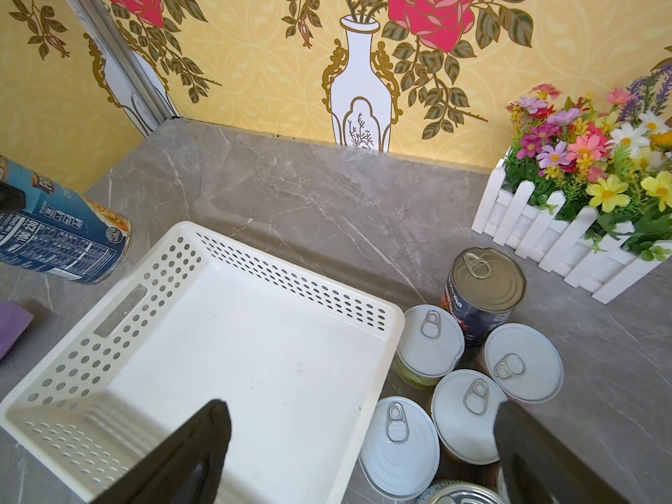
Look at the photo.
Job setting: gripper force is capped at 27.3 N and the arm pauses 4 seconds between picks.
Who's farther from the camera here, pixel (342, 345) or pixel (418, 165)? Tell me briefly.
That's pixel (418, 165).
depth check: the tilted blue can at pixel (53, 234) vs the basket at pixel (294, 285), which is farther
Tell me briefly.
The basket is further.
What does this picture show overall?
A gripper hovers over a grey marbled surface with a white plastic basket, a group of pull-tab cans, a blue container and colourful flowers, in front of yellow floral wallpaper.
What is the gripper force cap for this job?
The gripper force is capped at 27.3 N.
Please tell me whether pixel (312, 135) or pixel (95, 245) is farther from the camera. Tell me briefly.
pixel (312, 135)
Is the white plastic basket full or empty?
The basket is empty.
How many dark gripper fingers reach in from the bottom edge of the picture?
Two fingers
